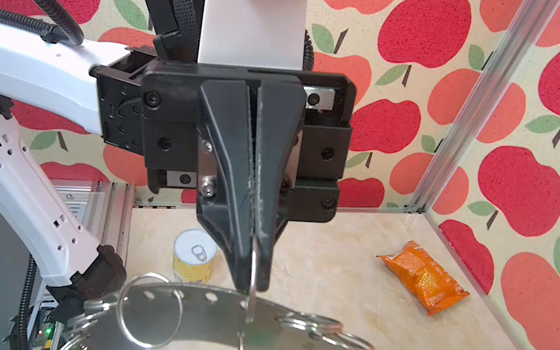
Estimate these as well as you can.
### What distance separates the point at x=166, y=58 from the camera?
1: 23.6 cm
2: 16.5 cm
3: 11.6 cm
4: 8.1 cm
1: 23.6 cm

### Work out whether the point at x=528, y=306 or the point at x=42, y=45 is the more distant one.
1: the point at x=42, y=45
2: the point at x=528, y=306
2: the point at x=528, y=306

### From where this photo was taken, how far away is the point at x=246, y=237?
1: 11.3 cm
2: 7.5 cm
1: 11.3 cm

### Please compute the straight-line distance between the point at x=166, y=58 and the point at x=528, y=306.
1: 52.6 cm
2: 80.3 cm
2: 80.3 cm

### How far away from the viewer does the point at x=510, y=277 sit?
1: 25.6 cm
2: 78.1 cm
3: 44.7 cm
2: 78.1 cm

